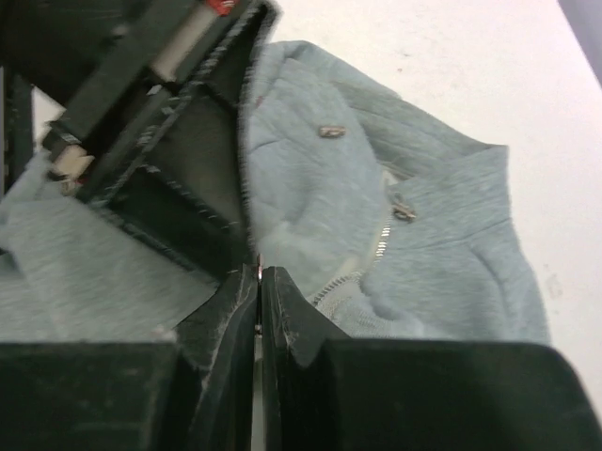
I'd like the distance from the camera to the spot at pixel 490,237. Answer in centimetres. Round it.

37 centimetres

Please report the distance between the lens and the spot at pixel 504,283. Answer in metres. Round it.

0.34 metres

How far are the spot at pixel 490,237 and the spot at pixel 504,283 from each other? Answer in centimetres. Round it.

5 centimetres

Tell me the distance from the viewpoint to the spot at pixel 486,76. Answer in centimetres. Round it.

53 centimetres

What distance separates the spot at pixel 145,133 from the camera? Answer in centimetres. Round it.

13 centimetres

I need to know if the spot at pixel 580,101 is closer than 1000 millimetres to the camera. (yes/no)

Yes

